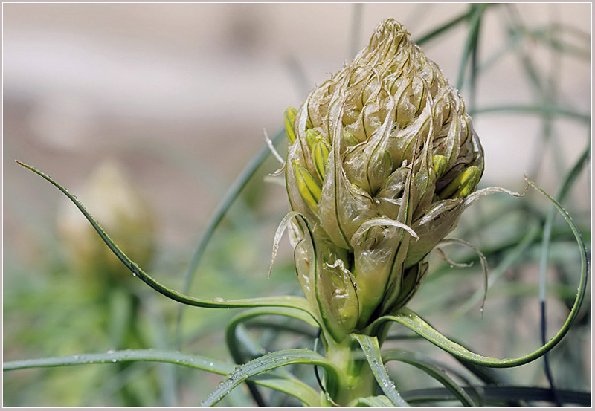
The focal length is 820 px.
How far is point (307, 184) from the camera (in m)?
0.212
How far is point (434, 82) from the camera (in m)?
0.214
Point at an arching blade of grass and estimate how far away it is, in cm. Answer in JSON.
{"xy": [164, 290], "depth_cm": 19.8}
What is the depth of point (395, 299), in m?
0.220
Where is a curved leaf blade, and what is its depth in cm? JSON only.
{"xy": [168, 358], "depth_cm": 21.7}
